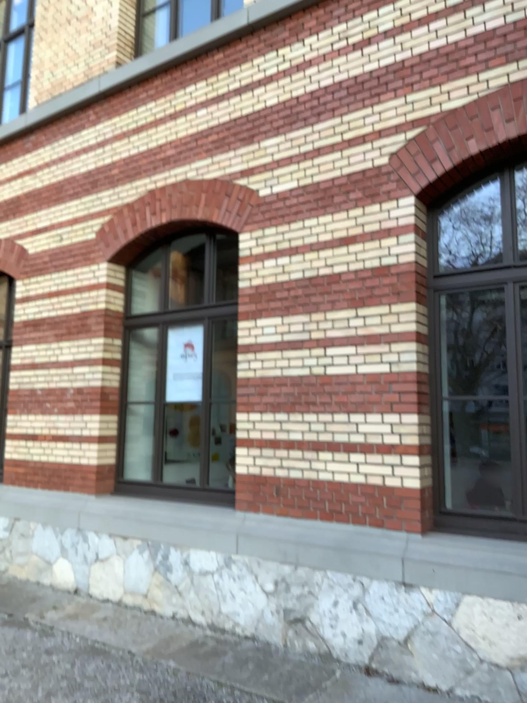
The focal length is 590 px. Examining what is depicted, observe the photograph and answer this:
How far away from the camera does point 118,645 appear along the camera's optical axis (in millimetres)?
4121

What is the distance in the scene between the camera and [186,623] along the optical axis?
449cm

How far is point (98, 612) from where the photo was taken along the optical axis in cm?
473

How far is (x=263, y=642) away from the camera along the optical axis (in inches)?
161

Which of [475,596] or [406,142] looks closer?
[475,596]

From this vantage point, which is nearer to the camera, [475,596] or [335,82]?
[475,596]

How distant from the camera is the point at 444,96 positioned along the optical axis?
414 centimetres

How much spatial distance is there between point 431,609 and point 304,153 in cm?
347

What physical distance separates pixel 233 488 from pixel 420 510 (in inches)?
61.7

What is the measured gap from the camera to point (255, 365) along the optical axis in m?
4.82

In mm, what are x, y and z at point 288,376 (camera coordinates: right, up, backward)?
(203, -255, -4621)

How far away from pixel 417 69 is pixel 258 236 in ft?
5.71

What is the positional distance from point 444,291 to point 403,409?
1180 mm

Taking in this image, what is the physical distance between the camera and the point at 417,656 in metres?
3.71

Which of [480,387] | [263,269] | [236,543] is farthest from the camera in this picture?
[263,269]

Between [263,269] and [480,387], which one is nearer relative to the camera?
[480,387]

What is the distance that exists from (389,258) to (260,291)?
1.15 meters

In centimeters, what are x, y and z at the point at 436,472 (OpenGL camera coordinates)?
(121, -89, -407)

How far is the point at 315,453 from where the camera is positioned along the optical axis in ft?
14.5

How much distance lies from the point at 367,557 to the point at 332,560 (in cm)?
28

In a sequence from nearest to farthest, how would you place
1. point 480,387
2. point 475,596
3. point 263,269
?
point 475,596 → point 480,387 → point 263,269

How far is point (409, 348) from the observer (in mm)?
4082

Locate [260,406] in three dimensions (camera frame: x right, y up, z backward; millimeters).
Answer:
(-13, -505, -4738)
